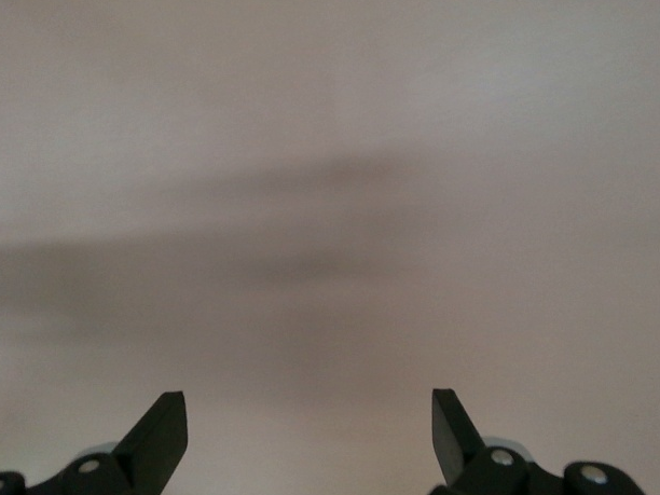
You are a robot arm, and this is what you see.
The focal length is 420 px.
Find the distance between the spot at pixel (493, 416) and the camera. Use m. It's about 0.499 m away.
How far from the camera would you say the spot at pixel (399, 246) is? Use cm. The depth is 46.8 cm.
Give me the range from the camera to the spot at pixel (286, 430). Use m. 0.570 m, roughly.
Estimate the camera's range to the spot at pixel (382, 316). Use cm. About 49.5 cm.
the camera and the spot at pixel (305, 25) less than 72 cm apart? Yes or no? Yes
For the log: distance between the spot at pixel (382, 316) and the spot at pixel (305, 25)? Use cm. It comes to 33.0 cm.
